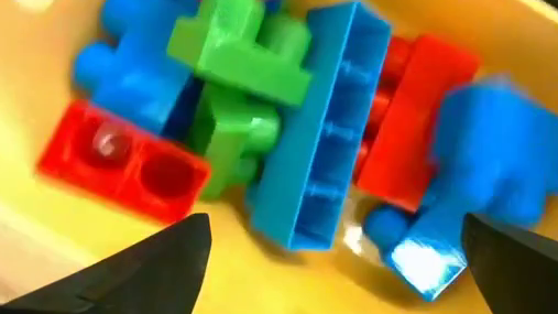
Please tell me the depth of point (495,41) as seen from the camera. That's 0.180 m.
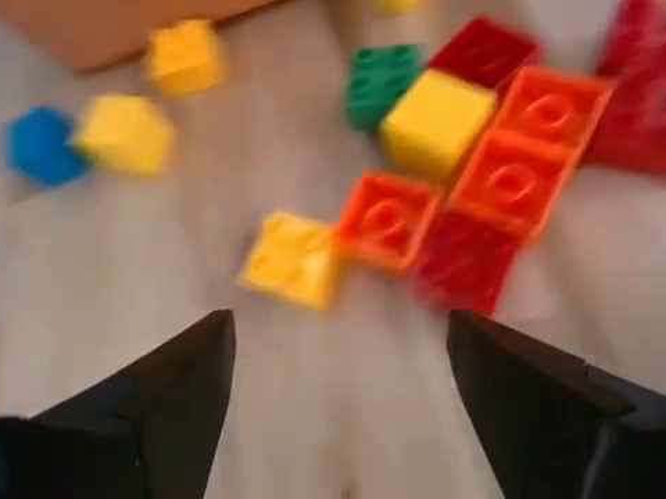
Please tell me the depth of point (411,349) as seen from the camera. That's 0.174 m.
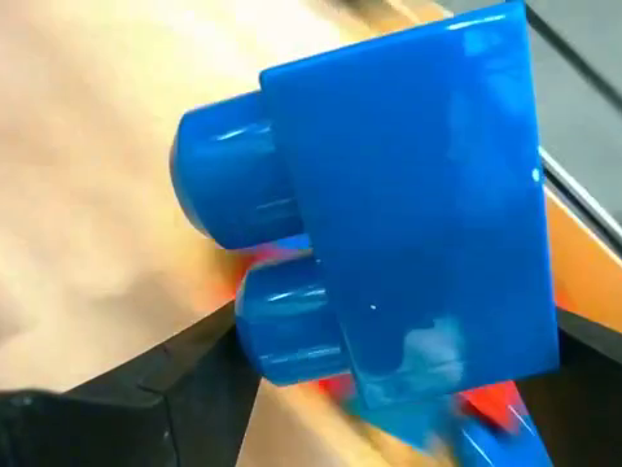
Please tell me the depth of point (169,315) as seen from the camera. That's 0.266 m.
